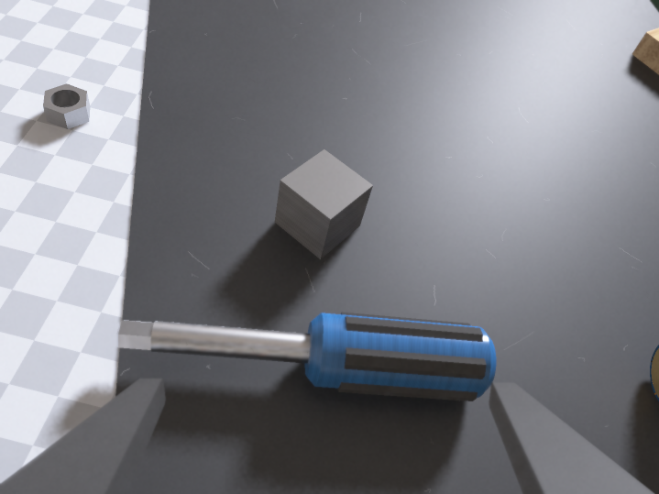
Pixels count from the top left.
Operator: What's the distance from my viewpoint to the cube at pixel (322,203)?
A: 40.1 cm B: 20.6 cm
Robot: B
Operator: What's the distance from my viewpoint to the nut at pixel (63,100)?
A: 15.8 cm B: 24.6 cm
Robot: B
Operator: What's the distance from my viewpoint to the screwdriver at pixel (345,352)?
A: 32.1 cm B: 17.5 cm
Robot: B
Operator: What's the distance from my viewpoint to the point at (121,257)?
A: 10.9 cm B: 5.7 cm C: 20.9 cm D: 3.0 cm
Robot: C
Operator: What's the distance from my viewpoint to the point at (454,258)?
A: 23.2 cm B: 48.5 cm
Robot: A
Operator: What's the distance from my viewpoint to the point at (656,98)?
A: 32.1 cm B: 22.7 cm
Robot: A
Operator: Which is closer: the point at (648,485), the point at (495,196)?
A: the point at (495,196) B: the point at (648,485)
Robot: B
Operator: hey which is further back, the point at (379,205) or the point at (584,402)
A: the point at (379,205) B: the point at (584,402)
Robot: A
